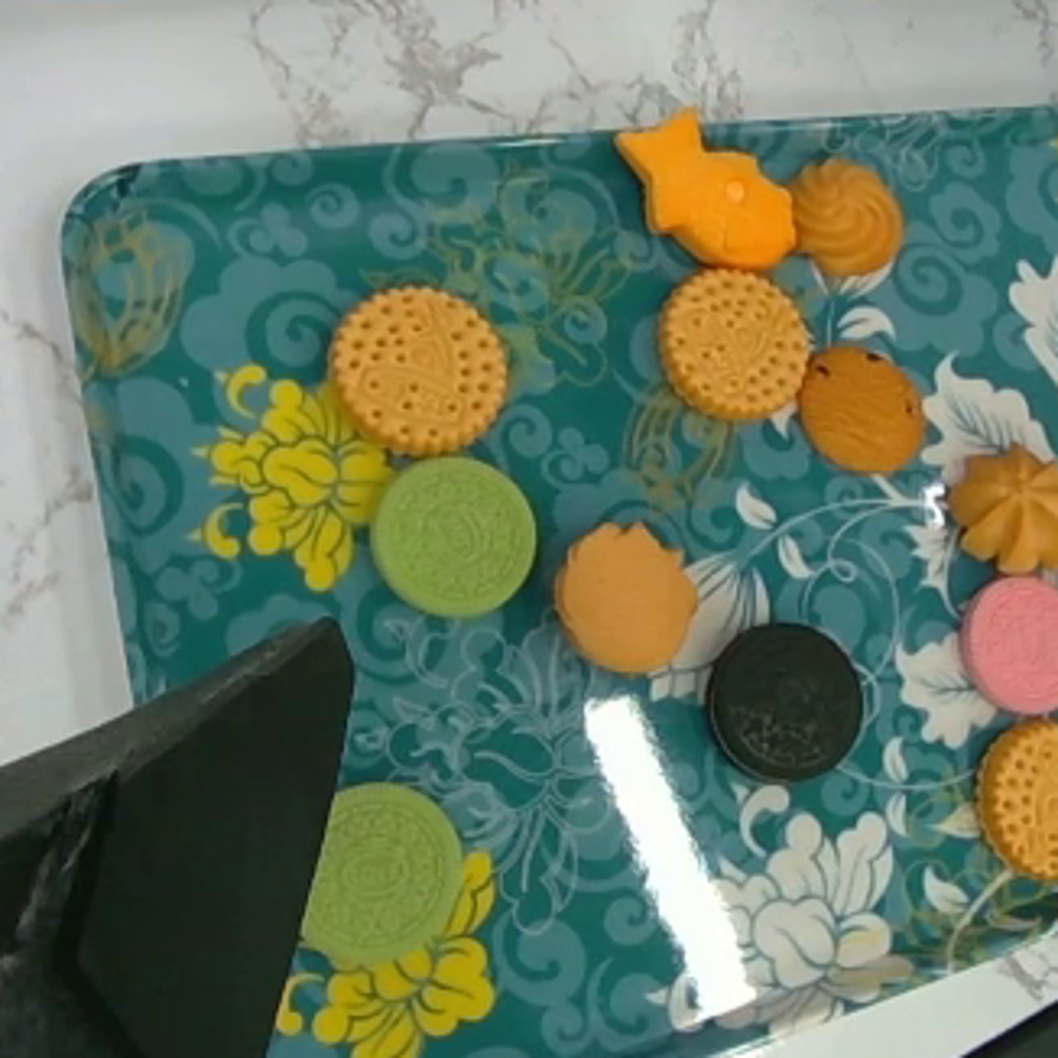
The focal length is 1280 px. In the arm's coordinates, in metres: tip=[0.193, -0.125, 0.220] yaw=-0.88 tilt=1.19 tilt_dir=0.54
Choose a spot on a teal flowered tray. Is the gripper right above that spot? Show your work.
Teal flowered tray: at (666, 913)
Where the gripper would land: (448, 769)
Offset right in the picture ≈ 0.062 m
Offset up in the picture ≈ -0.038 m
Picture right, in the arm's axes = (cos(yaw), sin(yaw)) = (cos(-0.88), sin(-0.88)) = (0.637, -0.771)
Picture up, in the arm's axes = (-sin(yaw), cos(yaw)) = (0.771, 0.637)
Move = offset right × picture right + offset up × picture up = 0.062 × (0.637, -0.771) + (-0.038) × (0.771, 0.637) = (0.010, -0.072) m
Target = tip + move = (0.193, -0.125) + (0.010, -0.072) = (0.203, -0.197) m
Distance to move = √(0.010² + (-0.072)²) = 0.073 m
Lined up (within 0.02 m)? 0.073 ≥ 0.02, so no
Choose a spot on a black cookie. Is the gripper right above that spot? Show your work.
Black cookie: at (780, 696)
Where the gripper would land: (448, 769)
Offset right in the picture ≈ 0.090 m
Offset up in the picture ≈ 0.021 m
Picture right, in the arm's axes = (cos(yaw), sin(yaw)) = (cos(-0.88), sin(-0.88)) = (0.637, -0.771)
Picture up, in the arm's axes = (-sin(yaw), cos(yaw)) = (0.771, 0.637)
Move = offset right × picture right + offset up × picture up = 0.090 × (0.637, -0.771) + 0.021 × (0.771, 0.637) = (0.074, -0.056) m
Target = tip + move = (0.193, -0.125) + (0.074, -0.056) = (0.267, -0.181) m
Distance to move = √(0.074² + (-0.056)²) = 0.093 m
Lined up (within 0.02 m)? 0.093 ≥ 0.02, so no
